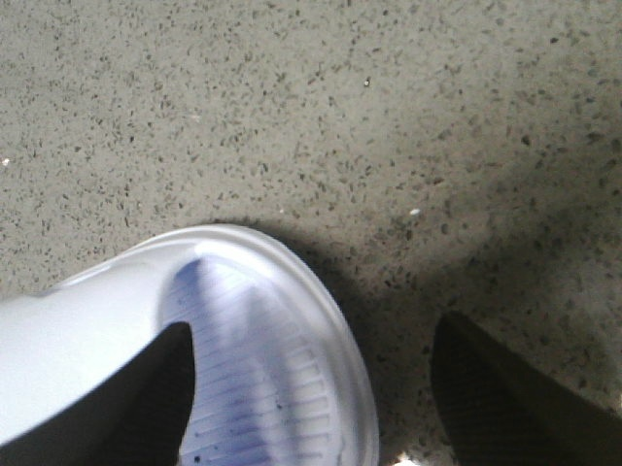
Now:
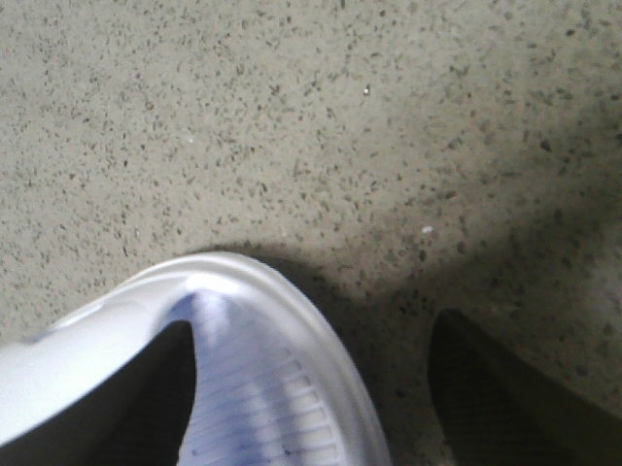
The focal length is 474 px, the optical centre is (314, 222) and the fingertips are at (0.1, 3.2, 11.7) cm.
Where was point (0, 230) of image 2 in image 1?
[2, 198]
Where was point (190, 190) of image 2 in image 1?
[193, 167]
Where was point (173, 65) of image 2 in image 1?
[184, 49]
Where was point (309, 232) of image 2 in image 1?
[305, 210]
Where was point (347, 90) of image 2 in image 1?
[349, 81]
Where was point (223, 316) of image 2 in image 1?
[226, 280]
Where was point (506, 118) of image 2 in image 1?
[492, 114]
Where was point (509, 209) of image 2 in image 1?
[490, 195]
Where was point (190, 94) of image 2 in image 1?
[199, 77]
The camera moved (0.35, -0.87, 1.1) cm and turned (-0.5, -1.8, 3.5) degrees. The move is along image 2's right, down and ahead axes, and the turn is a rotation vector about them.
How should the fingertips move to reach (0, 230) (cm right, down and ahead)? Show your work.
Same point in image 1: (2, 198)
Lens distortion: small
Corrected for the turn = (2, 198) rotated by (0.5, 1.8, -3.5) degrees = (22, 213)
Shift in x = 22 - 0 = 22 px
Pixels from centre = 22 - 314 = -292 px
Depth = (focal length * move right - pixels from centre * move ahead) / shift = (474 * 0.35 - (-292) * 1.1) / 22 = (165.9 - (-321.2)) / 22 = 487.1 / 22 = 22.1 cm
Right of the camera = (x - centre x) * depth / focal length = (0 - 314) * 22.1 / 474 = -14.6 cm
Down from the camera = (y - centre y) * depth / focal length = (230 - 222) * 22.1 / 474 = 0.4 cm
From the fingertips = (right, down, depth) - fingertips = (-14.6, 0.4, 22.1) - (0.1, 3.2, 11.7) = (-14.7, -2.8, 10.4) cm
Between the fingers? no
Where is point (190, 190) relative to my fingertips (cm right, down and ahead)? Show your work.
Same point in image 1: (193, 167)
Lens distortion: small
Corrected for the turn = (193, 167) rotated by (0.5, 1.8, -3.5) degrees = (205, 170)
Shift in y = 170 - 190 = -20 px
Pixels from centre = 170 - 222 = -52 px
Depth = (focal length * move down - pixels from centre * move ahead) / shift = (474 * (-0.87) - (-52) * 1.1) / (-20) = (-412.38 - (-57.2)) / (-20) = -355.18 / (-20) = 17.8 cm
Right of the camera = (x - centre x) * depth / focal length = (190 - 314) * 17.8 / 474 = -4.7 cm
Down from the camera = (y - centre y) * depth / focal length = (190 - 222) * 17.8 / 474 = -1.2 cm
From the fingertips = (right, down, depth) - fingertips = (-4.7, -1.2, 17.8) - (0.1, 3.2, 11.7) = (-4.8, -4.4, 6.1) cm
Between the fingers? no
